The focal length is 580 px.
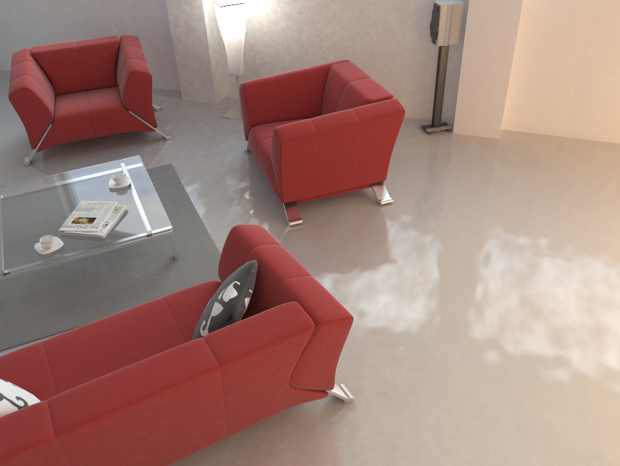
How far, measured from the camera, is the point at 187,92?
6.03 meters

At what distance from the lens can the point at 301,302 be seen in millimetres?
2441

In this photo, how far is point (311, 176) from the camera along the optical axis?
4106 mm

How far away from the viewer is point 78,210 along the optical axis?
382 cm

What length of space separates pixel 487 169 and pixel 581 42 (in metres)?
1.23

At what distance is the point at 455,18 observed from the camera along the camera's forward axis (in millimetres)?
4699

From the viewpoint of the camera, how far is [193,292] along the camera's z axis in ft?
9.86

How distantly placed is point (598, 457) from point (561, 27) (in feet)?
11.2

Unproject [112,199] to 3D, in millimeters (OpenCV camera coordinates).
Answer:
(-1356, -231, 3980)

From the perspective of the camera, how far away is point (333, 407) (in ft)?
9.41

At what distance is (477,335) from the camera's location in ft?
10.6

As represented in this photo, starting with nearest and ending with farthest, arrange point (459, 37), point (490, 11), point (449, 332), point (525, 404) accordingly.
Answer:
point (525, 404), point (449, 332), point (490, 11), point (459, 37)

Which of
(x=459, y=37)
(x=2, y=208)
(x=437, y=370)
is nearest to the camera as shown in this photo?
(x=437, y=370)

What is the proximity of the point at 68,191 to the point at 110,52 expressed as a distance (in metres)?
1.91

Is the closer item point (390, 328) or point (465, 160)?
point (390, 328)

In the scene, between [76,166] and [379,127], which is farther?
[76,166]

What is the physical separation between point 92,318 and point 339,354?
5.49ft

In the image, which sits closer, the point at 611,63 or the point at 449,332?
the point at 449,332

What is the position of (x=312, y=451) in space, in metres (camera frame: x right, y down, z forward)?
(0.01, 1.01, 2.67)

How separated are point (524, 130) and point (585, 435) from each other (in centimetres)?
319

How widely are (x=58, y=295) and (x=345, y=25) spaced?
337cm

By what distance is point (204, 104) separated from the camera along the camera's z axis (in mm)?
5976

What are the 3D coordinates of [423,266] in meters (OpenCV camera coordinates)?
(0.73, 0.22, 3.74)
